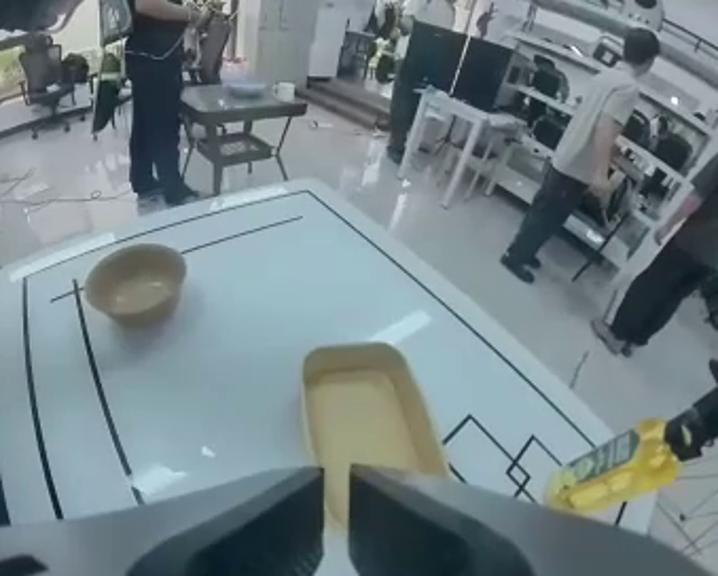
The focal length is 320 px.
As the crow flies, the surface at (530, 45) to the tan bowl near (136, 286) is 132 in.
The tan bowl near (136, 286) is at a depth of 14 in.
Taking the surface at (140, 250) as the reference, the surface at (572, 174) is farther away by 46 in.
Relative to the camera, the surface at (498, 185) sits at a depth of 124 in.
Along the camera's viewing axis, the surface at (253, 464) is 10 in out.
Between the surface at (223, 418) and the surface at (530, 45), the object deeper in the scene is the surface at (530, 45).
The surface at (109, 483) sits 8 in from the camera.
